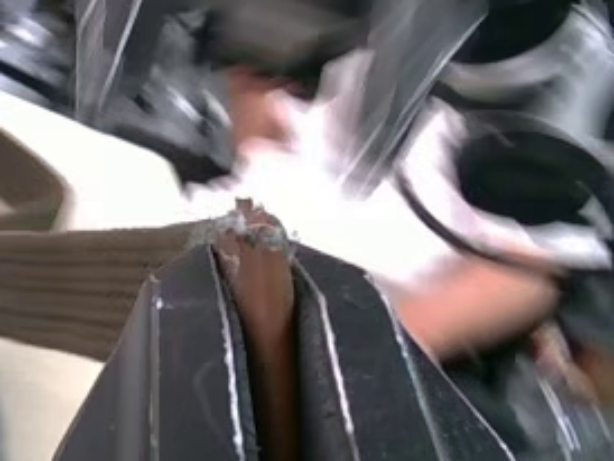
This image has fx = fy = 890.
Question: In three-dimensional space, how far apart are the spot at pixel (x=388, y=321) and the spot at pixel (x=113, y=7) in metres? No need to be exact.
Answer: 0.11 metres

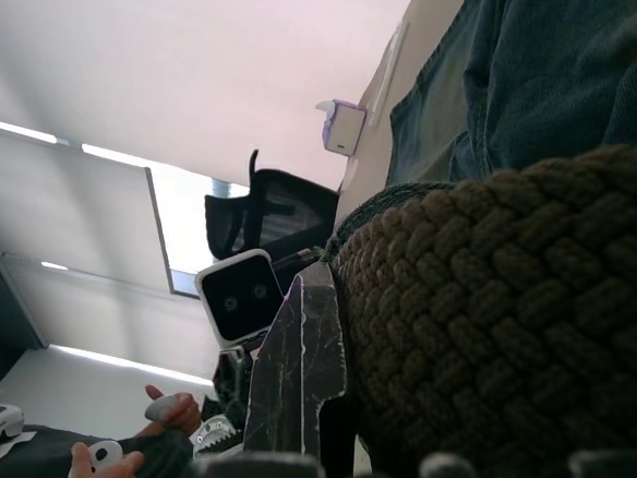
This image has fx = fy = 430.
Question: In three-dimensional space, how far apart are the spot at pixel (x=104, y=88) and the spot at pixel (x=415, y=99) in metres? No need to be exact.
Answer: 1.24 metres

